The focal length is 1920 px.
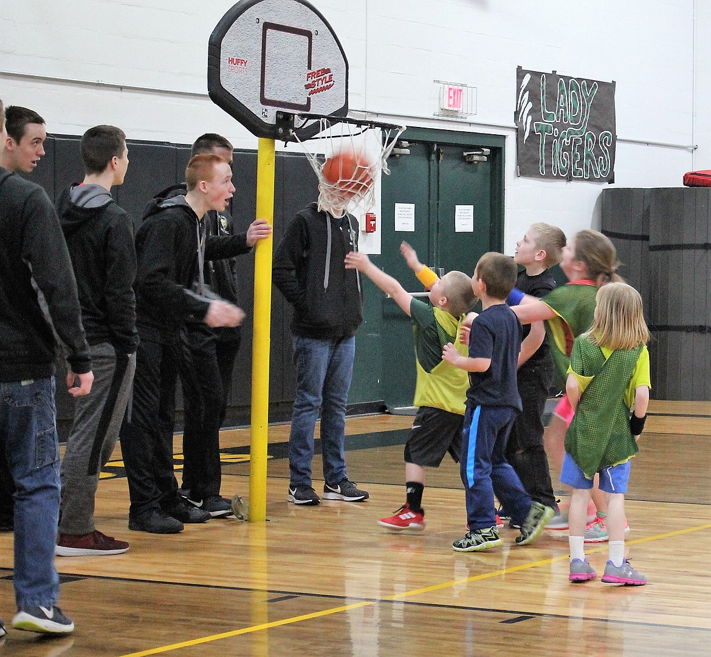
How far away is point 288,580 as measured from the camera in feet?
24.1

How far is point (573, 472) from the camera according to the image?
7.57 metres

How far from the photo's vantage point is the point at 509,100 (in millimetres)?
19580

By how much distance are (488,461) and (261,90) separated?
7.89 feet

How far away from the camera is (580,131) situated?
20.9 m

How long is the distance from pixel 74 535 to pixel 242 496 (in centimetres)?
245

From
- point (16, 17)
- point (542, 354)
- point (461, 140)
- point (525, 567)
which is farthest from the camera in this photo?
point (461, 140)

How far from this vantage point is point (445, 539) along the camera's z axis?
28.8ft

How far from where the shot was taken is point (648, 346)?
21.0 meters

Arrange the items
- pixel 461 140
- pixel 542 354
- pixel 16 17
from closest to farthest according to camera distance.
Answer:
pixel 542 354 < pixel 16 17 < pixel 461 140

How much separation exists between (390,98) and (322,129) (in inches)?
312

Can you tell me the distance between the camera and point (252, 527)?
924cm

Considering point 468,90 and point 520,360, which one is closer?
point 520,360

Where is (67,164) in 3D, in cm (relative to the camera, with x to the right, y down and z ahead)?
(-207, -118, 1382)

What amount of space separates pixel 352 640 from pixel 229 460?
22.8ft

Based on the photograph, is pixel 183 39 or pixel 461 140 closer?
pixel 183 39

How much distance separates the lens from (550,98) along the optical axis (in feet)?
66.6

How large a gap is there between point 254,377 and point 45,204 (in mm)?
3775

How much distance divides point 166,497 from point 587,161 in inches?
493

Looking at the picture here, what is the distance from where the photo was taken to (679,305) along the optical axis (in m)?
20.6

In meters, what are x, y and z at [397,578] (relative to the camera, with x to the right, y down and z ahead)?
(0.16, 0.97, 7.49)

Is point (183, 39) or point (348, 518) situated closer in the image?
point (348, 518)

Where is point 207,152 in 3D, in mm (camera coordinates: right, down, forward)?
(-780, -931, 10137)
